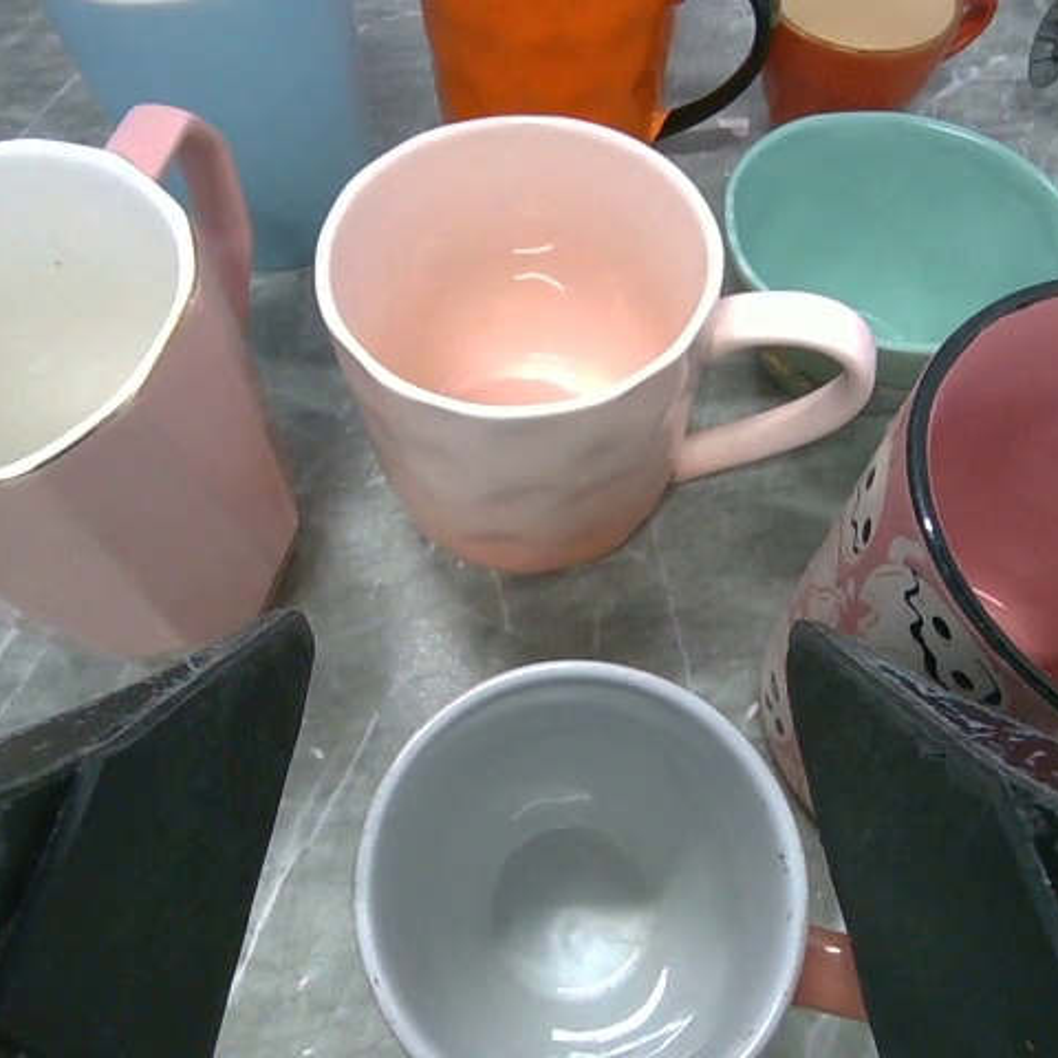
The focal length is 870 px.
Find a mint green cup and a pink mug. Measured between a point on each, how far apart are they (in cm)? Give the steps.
Mint green cup: pixel (907, 219), depth ≈ 26.1 cm
Pink mug: pixel (65, 446), depth ≈ 13.6 cm
Difference across the image ≈ 20.2 cm
Depth difference = 26.1 - 13.6 = 12.5 cm
Straight-line distance = √(difference across the image² + depth difference²) = √(20.2² + 12.5²) = 23.8 cm
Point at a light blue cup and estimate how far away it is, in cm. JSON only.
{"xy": [265, 67], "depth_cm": 22.8}
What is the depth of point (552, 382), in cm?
27.1
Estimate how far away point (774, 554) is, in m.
0.251
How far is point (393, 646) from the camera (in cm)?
23.9
